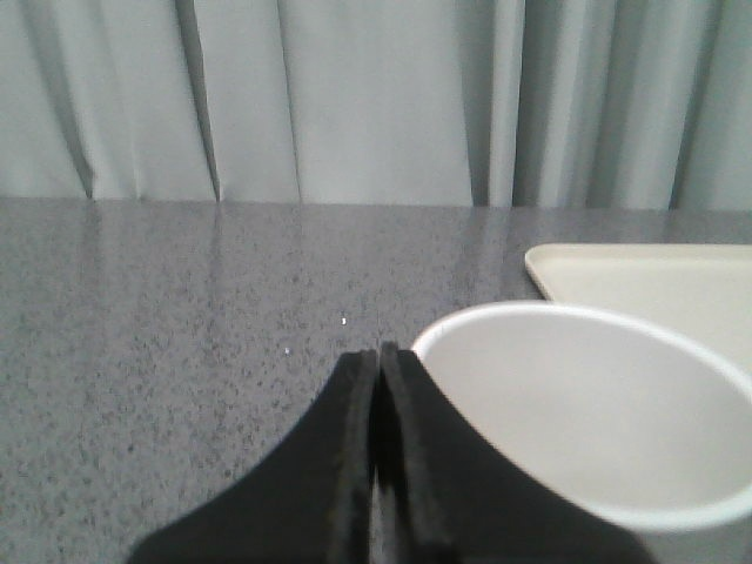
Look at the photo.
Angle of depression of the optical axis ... 24 deg
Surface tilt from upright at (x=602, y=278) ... 89 deg
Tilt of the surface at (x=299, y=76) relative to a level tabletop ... 86 deg
